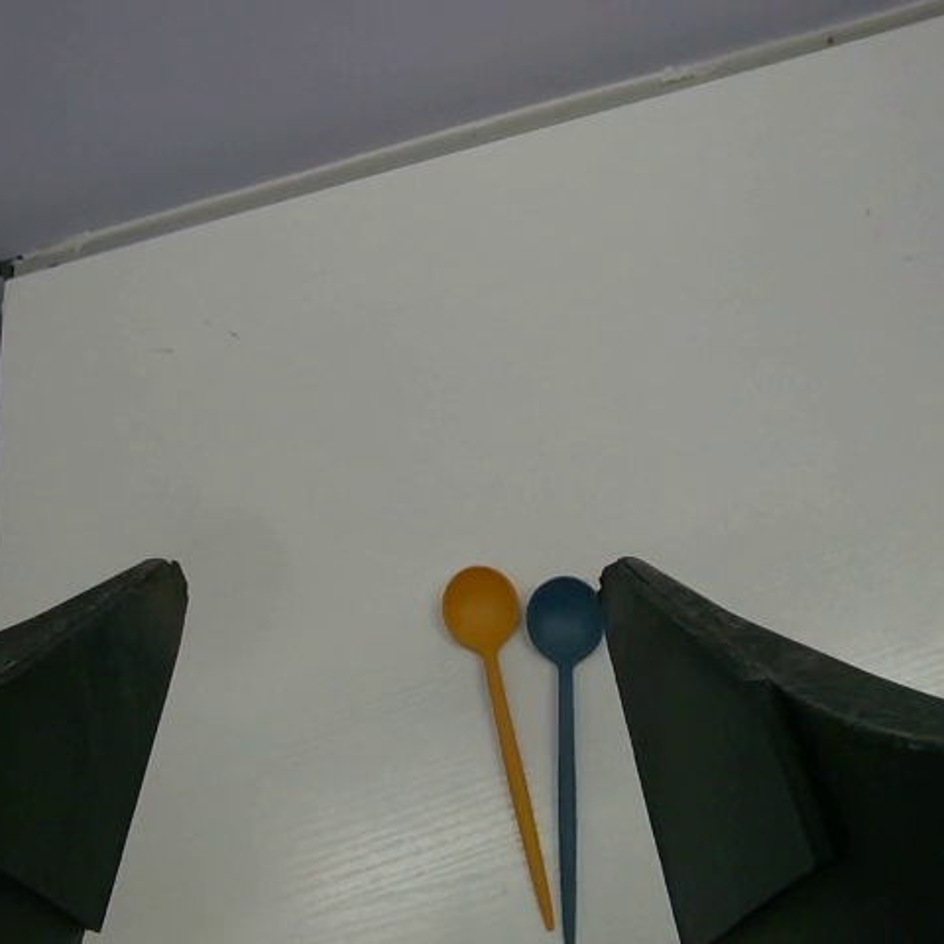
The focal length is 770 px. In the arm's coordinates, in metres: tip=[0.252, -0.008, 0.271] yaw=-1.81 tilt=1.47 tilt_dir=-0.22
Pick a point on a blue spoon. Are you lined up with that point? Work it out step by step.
Blue spoon: pixel (563, 614)
Going straight down, the gripper lands at: (485, 816)
Offset right in the image ≈ 0.047 m
Offset up in the image ≈ 0.097 m
Image right, in the arm's axes = (cos(yaw), sin(yaw)) = (cos(-1.81), sin(-1.81)) = (-0.237, -0.972)
Image up, in the arm's axes = (-sin(yaw), cos(yaw)) = (0.972, -0.237)
Move = offset right * image right + offset up * image up = 0.047 * (-0.237, -0.972) + 0.097 * (0.972, -0.237) = (0.083, -0.069) m
Target = tip + move = (0.252, -0.008) + (0.083, -0.069) = (0.335, -0.077) m
Distance to move = sqrt(0.083^2 + (-0.069)^2) = 0.108 m
Lined up (within 0.02 m)? 0.108 >= 0.02, so no
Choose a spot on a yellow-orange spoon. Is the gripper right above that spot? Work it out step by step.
Yellow-orange spoon: pixel (480, 598)
Going straight down, the gripper lands at: (485, 816)
Offset right in the image ≈ 0.003 m
Offset up in the image ≈ 0.109 m
Image right, in the arm's axes = (cos(yaw), sin(yaw)) = (cos(-1.81), sin(-1.81)) = (-0.237, -0.972)
Image up, in the arm's axes = (-sin(yaw), cos(yaw)) = (0.972, -0.237)
Move = offset right * image right + offset up * image up = 0.003 * (-0.237, -0.972) + 0.109 * (0.972, -0.237) = (0.105, -0.029) m
Target = tip + move = (0.252, -0.008) + (0.105, -0.029) = (0.357, -0.037) m
Distance to move = sqrt(0.105^2 + (-0.029)^2) = 0.109 m
Lined up (within 0.02 m)? 0.109 >= 0.02, so no
